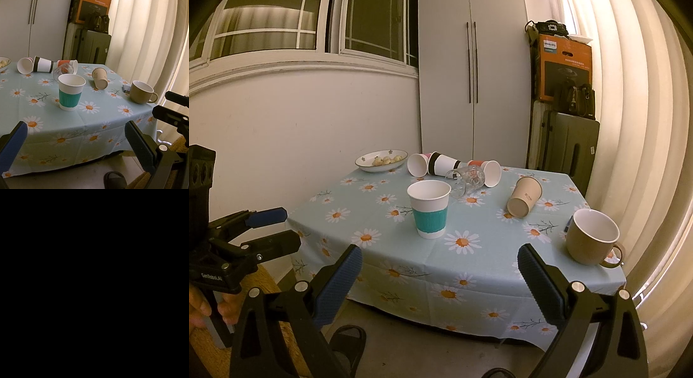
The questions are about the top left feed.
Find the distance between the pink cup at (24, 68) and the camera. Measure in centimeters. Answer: ~50.2 centimeters
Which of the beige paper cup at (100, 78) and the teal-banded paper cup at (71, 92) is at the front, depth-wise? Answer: the teal-banded paper cup
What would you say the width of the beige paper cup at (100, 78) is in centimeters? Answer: ~5.9 centimeters
